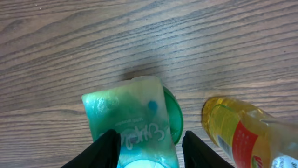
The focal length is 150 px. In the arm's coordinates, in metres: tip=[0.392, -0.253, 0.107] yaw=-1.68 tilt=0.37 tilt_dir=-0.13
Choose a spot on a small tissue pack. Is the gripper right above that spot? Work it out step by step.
Small tissue pack: pixel (128, 109)
Spot straight below the gripper: (147, 138)
Error right in the picture ≈ -0.012 m
Error up in the picture ≈ 0.019 m
Picture right, in the arm's axes = (cos(yaw), sin(yaw)) = (cos(-1.68), sin(-1.68)) = (-0.109, -0.994)
Picture up, in the arm's axes = (-sin(yaw), cos(yaw)) = (0.994, -0.109)
Move = error right * picture right + error up * picture up = -0.012 * (-0.109, -0.994) + 0.019 * (0.994, -0.109) = (0.020, 0.010) m
Target = tip + move = (0.392, -0.253) + (0.020, 0.010) = (0.412, -0.243) m
Length of the move = sqrt(0.020^2 + 0.010^2) = 0.022 m
Lined up (within 0.02 m)? 0.022 >= 0.02, so no
